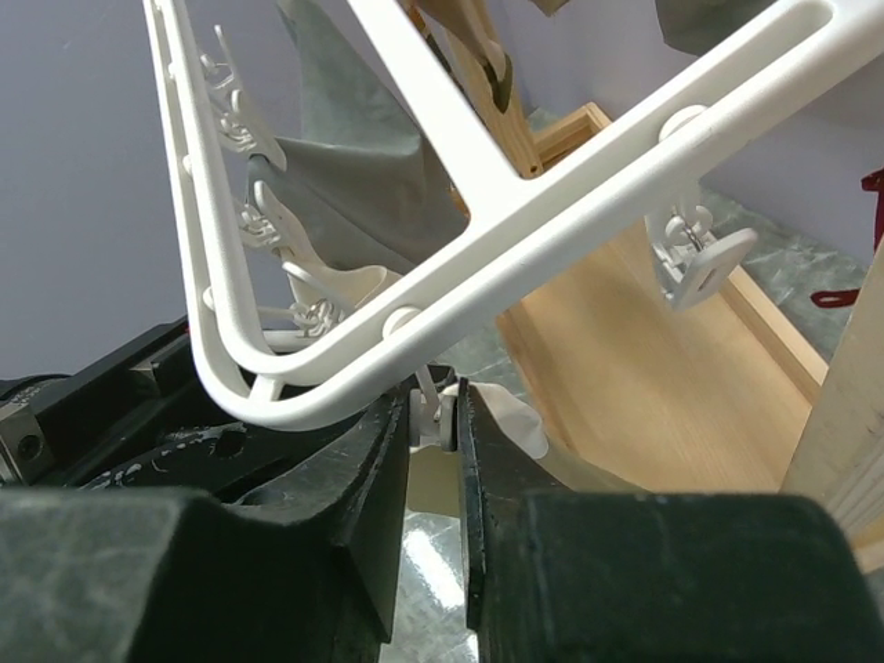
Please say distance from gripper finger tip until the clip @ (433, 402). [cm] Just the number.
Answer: 0.9
